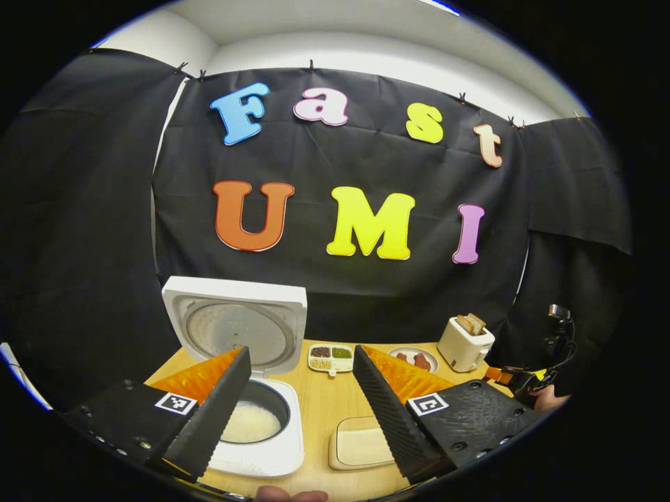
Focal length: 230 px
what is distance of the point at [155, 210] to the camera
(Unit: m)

0.693 meters.

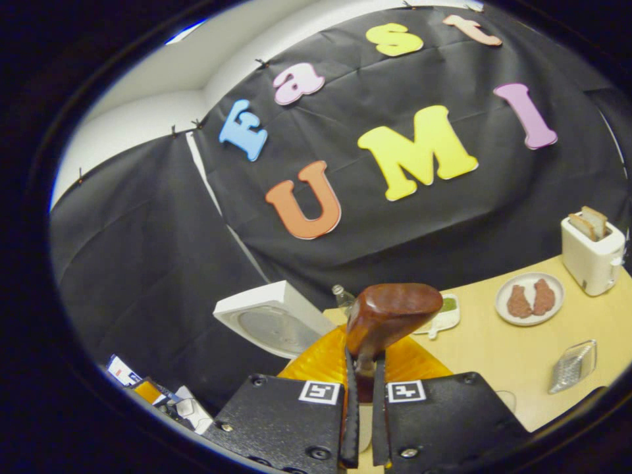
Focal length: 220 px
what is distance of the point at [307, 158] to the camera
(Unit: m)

0.791 meters.

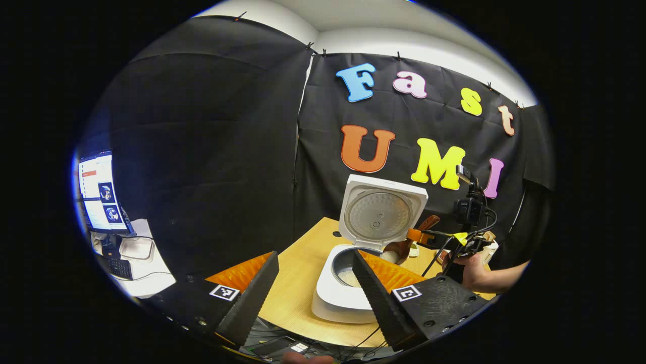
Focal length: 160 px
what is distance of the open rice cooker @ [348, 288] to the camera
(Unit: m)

0.278 meters.

